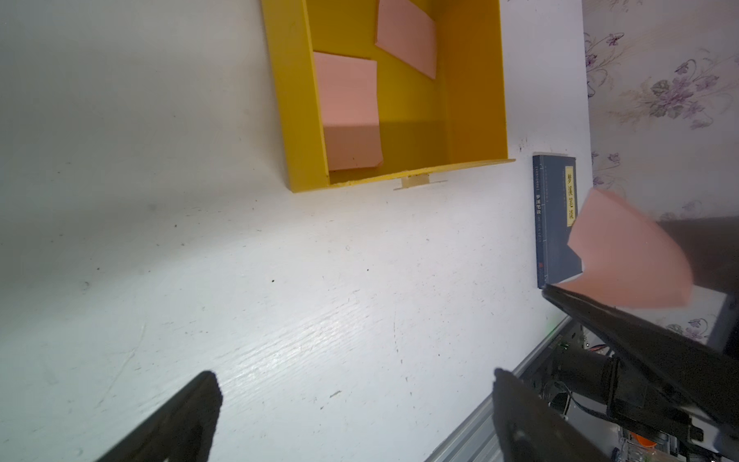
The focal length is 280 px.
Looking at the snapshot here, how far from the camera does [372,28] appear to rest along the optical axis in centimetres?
23.2

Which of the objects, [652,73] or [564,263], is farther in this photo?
[652,73]

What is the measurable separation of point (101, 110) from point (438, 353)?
0.314 m

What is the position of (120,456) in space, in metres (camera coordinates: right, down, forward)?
(-0.056, 0.047, 0.060)

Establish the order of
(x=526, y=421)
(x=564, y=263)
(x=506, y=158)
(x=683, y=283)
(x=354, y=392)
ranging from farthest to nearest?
(x=564, y=263) > (x=506, y=158) > (x=354, y=392) > (x=683, y=283) > (x=526, y=421)

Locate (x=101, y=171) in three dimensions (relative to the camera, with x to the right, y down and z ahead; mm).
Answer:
(-136, -28, 136)

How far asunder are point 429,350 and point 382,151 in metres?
0.191

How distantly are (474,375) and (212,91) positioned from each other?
36.5cm

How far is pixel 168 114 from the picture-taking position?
0.152 m

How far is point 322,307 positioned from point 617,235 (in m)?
0.180

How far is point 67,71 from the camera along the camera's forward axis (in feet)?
0.420

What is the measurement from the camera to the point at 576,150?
1.663 ft

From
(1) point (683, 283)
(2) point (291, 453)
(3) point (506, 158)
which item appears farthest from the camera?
(3) point (506, 158)

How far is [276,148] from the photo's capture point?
0.616 ft

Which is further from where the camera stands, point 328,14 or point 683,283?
point 328,14

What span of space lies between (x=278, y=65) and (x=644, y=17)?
72.4 centimetres

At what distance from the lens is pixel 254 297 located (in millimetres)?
181

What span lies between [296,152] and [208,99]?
5.9 centimetres

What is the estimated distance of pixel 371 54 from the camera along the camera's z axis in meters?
0.232

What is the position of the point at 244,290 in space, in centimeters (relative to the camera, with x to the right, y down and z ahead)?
(-8.2, 3.6, 17.8)

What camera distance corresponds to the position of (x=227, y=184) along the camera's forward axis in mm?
170

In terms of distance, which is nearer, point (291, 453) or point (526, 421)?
point (526, 421)

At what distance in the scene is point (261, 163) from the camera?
0.182 m
